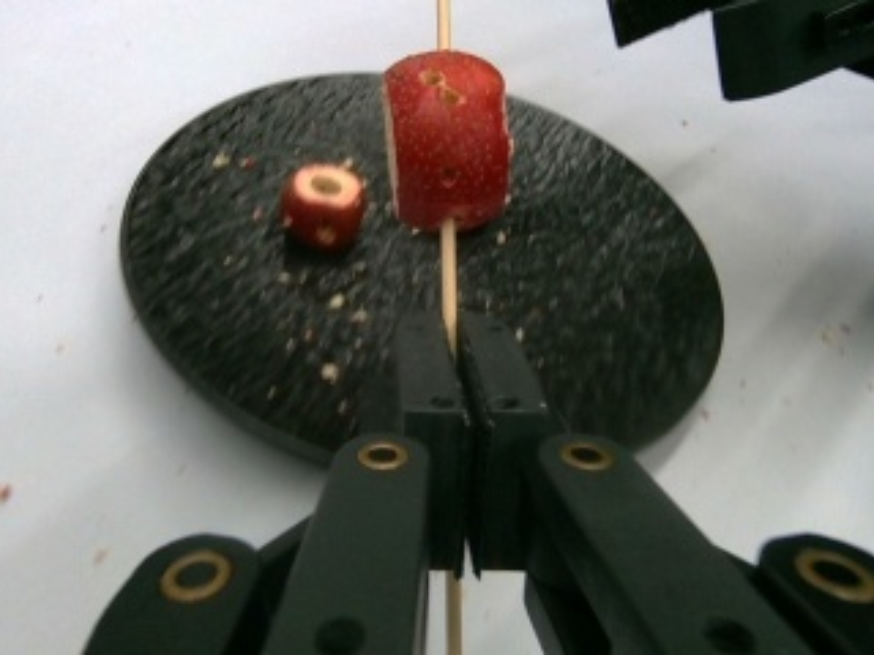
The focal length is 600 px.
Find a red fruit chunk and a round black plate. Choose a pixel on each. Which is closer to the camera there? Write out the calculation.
Red fruit chunk: pixel (446, 118), depth ≈ 8.4 cm
Round black plate: pixel (269, 315), depth ≈ 18.6 cm
Comparison: 8.4 < 18.6
Closer to the camera: red fruit chunk
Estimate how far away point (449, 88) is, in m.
0.084
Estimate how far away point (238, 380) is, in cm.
15.9
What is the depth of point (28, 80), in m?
0.276
